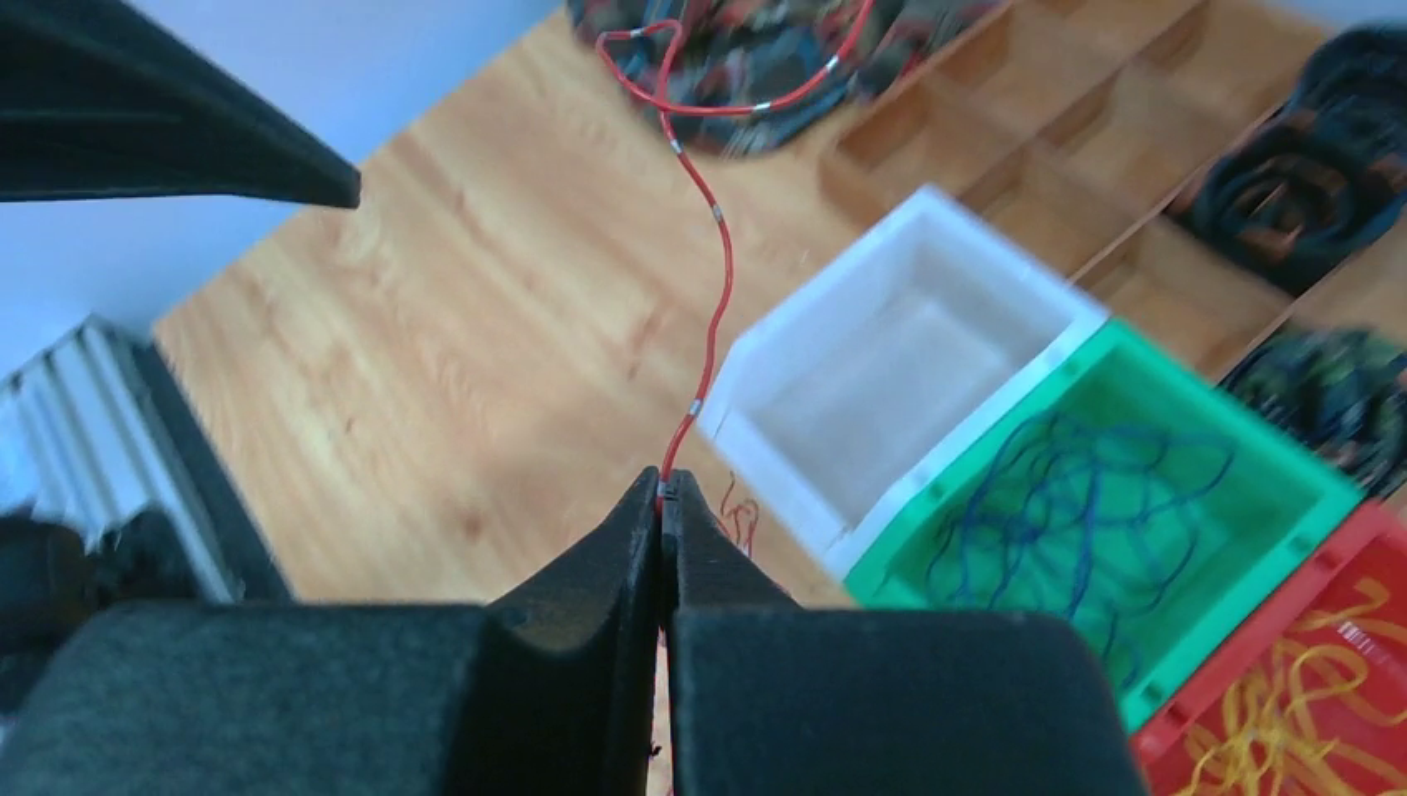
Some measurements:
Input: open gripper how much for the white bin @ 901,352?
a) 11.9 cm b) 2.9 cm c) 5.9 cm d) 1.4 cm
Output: a
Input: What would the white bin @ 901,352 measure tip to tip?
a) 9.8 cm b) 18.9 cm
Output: b
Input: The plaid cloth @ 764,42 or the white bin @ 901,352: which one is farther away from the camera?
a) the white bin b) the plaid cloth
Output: b
